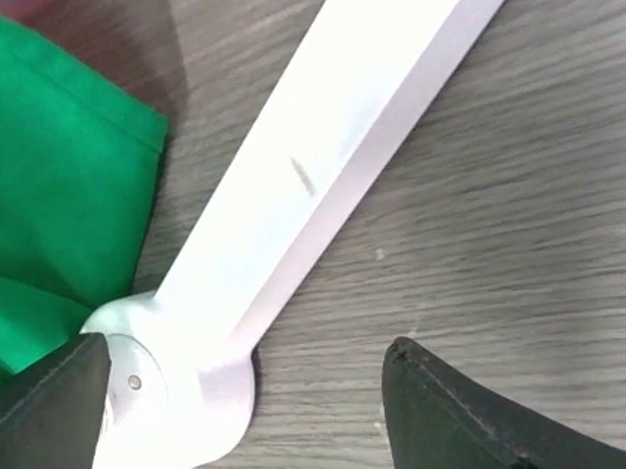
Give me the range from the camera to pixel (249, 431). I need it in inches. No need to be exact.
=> 8 inches
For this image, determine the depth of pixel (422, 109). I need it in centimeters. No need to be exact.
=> 16 centimeters
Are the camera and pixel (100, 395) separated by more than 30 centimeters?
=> nope
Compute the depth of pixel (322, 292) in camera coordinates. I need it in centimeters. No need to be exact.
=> 19 centimeters
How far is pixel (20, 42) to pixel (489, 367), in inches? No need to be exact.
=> 6 inches
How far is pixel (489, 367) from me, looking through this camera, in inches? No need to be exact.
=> 6 inches
